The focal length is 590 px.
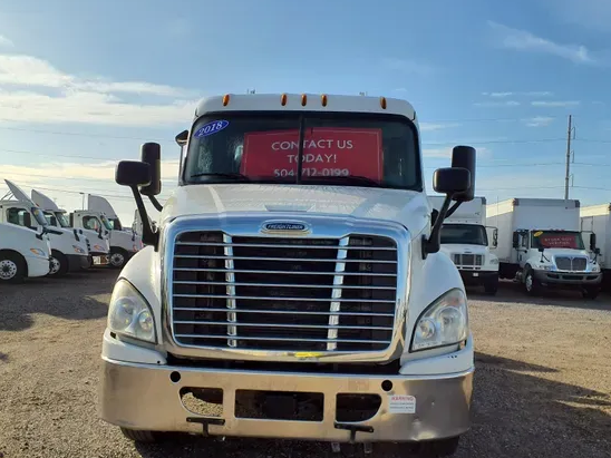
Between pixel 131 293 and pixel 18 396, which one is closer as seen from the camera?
pixel 131 293

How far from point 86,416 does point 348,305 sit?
2668 mm

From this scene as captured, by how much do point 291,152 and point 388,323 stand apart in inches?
74.7

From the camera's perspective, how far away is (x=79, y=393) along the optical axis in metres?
5.44

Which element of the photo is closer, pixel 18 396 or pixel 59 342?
pixel 18 396

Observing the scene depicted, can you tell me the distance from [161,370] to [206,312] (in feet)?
1.35

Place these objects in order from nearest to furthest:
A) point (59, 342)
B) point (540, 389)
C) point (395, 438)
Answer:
point (395, 438) < point (540, 389) < point (59, 342)

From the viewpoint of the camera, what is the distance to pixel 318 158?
4.73 metres

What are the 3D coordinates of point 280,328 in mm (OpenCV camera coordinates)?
(-145, 572, 3414)

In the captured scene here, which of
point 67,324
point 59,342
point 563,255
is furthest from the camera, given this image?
point 563,255

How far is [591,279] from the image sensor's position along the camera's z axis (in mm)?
17239

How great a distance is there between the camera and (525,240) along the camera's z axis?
19.5 metres

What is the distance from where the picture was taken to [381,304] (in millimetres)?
3417

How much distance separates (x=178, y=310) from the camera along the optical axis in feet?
11.2

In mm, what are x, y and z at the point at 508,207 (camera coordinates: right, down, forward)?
(7015, -730, 20702)

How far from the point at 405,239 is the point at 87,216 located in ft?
73.1

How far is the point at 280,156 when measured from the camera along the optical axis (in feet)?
15.6

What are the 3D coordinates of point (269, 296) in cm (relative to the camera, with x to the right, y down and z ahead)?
(-21, 39, 344)

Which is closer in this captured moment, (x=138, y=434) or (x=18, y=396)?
(x=138, y=434)

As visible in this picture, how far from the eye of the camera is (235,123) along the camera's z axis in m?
4.99

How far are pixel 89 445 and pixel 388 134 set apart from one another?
3.31m

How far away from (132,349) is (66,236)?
57.1 feet

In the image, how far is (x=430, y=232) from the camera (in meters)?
4.07
